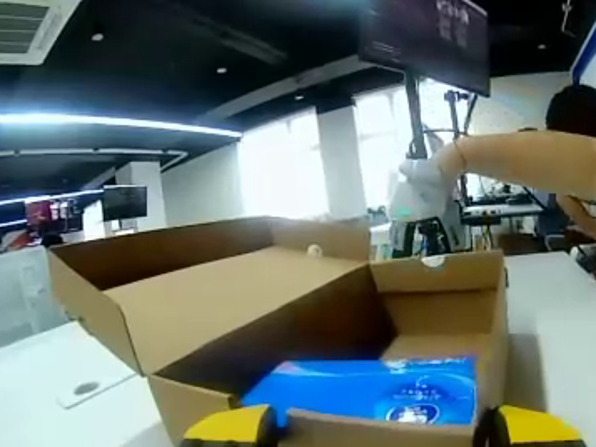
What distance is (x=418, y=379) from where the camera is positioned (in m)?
0.152

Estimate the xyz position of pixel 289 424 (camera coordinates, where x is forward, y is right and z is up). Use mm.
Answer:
(105, -6, -67)

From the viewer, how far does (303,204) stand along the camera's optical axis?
17.140 feet

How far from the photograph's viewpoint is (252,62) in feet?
12.191

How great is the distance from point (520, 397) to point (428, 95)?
427.5 cm

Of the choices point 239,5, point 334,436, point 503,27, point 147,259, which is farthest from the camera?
point 503,27

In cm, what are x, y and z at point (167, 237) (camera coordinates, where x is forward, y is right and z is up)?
(33.9, -13.3, -1.2)

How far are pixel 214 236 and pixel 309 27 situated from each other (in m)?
3.398

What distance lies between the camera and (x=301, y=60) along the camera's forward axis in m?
3.868

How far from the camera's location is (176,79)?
3.626 m

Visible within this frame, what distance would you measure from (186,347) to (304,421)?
0.098 metres

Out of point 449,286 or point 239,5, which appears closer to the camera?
point 449,286

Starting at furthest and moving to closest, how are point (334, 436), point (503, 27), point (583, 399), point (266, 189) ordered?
point (266, 189)
point (503, 27)
point (583, 399)
point (334, 436)

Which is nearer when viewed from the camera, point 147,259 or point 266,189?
point 147,259

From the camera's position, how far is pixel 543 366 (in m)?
0.222

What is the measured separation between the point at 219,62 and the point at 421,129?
10.654 feet

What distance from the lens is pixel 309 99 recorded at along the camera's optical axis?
4.880 metres

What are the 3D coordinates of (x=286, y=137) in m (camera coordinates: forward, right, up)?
(5.344, -0.212, 1.325)

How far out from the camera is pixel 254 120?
5.417 meters

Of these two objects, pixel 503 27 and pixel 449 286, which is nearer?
pixel 449 286

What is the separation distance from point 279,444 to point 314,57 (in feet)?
13.952

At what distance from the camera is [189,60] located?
3327 millimetres

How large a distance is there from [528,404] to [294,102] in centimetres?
516.2
